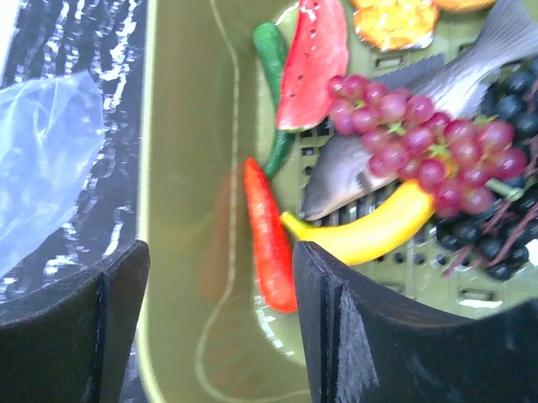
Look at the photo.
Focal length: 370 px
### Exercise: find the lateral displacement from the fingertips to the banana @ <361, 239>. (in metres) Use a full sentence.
With respect to the gripper tips, the lateral displacement of the banana @ <361, 239> is 0.104 metres to the right.

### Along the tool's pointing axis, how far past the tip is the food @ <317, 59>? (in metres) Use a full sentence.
Looking down the gripper's axis, the fingertips are behind the food @ <317, 59> by 0.202 metres.

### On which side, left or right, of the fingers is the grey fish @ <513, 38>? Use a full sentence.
Compared with the jaws, the grey fish @ <513, 38> is off to the right.

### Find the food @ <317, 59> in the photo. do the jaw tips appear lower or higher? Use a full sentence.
The jaw tips are lower in the photo.

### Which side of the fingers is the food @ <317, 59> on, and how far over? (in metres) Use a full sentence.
The left/right gap between the gripper fingers and the food @ <317, 59> measures 0.076 metres to the right.

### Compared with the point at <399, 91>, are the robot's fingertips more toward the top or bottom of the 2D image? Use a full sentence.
The robot's fingertips are nearer the bottom of the 2D image than the point at <399, 91>.

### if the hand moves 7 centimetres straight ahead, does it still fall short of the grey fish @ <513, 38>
Yes.

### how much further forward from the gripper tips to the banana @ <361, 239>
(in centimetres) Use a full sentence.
The banana @ <361, 239> lies ahead of the gripper tips, along the gripper axis, by 7.5 centimetres.

